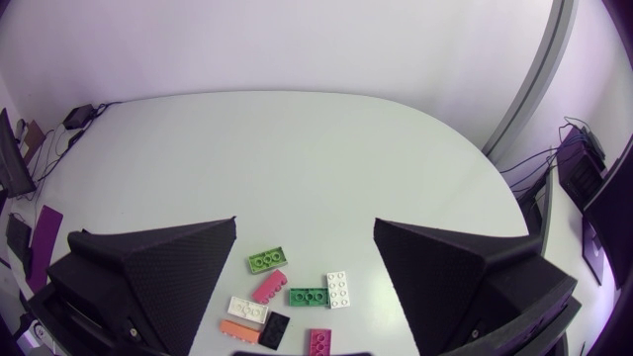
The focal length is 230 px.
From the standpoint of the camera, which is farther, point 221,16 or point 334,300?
point 221,16

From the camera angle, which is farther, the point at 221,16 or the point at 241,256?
the point at 221,16

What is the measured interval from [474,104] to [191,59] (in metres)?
1.017

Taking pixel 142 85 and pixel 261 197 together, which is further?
pixel 142 85

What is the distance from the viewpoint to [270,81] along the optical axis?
68.2 centimetres

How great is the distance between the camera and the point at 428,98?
2.223 feet

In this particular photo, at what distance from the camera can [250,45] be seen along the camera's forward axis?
0.581 metres

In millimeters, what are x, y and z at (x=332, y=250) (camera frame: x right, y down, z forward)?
(45, 154, 391)

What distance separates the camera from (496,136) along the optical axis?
1.652ft

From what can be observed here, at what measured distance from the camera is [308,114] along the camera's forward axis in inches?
24.53

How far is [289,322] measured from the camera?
30.8 centimetres

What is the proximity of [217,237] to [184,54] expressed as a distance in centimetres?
73.6

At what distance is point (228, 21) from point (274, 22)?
13.3cm

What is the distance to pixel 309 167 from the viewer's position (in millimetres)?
507

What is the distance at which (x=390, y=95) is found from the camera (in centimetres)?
69.3

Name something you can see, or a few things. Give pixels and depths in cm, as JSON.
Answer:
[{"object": "black brick", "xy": [275, 328], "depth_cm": 28.4}, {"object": "narrow red brick", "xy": [268, 287], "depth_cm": 32.1}, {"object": "light green brick", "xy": [265, 260], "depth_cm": 36.7}, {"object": "dark green brick", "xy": [308, 296], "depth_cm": 32.7}, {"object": "orange brick", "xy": [239, 332], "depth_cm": 26.9}, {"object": "white brick", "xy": [337, 288], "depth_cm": 33.3}]

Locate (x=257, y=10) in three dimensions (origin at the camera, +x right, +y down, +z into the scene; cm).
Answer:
(-13.6, -42.1, 49.0)

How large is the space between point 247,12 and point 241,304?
676 mm
